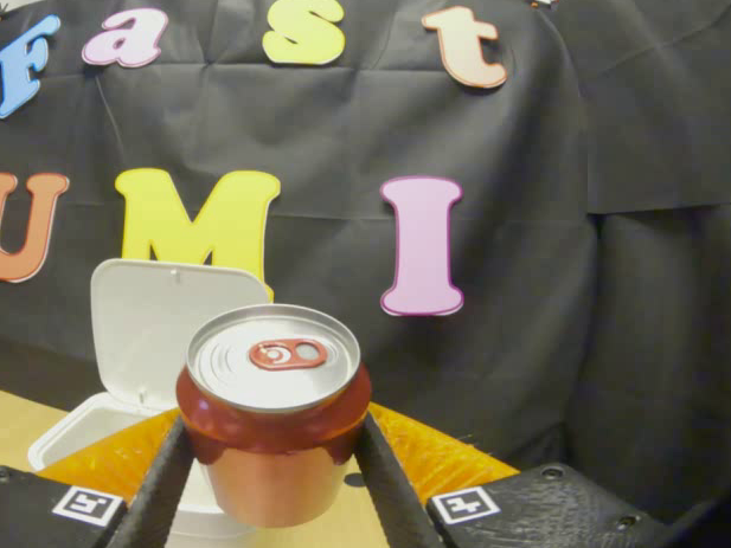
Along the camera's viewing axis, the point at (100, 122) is 0.631 m out.
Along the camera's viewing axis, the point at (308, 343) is 0.119 m out.
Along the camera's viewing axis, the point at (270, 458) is 0.099 m out.
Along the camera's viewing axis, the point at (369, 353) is 0.734 m out.
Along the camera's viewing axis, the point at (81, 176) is 0.631 m out.
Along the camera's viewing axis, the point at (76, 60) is 0.596 m out.
